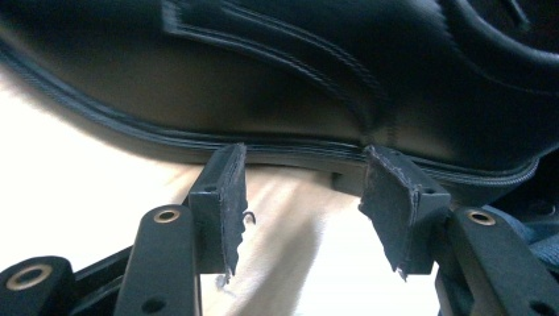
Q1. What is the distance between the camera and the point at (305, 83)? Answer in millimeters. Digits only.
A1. 126

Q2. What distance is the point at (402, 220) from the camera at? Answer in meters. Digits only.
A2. 0.079

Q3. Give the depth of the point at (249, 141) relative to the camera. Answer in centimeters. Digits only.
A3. 15.5

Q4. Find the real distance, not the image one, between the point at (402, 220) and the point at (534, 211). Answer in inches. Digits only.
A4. 13.8

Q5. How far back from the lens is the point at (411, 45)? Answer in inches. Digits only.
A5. 4.4

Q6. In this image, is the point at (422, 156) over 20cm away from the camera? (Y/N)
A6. N

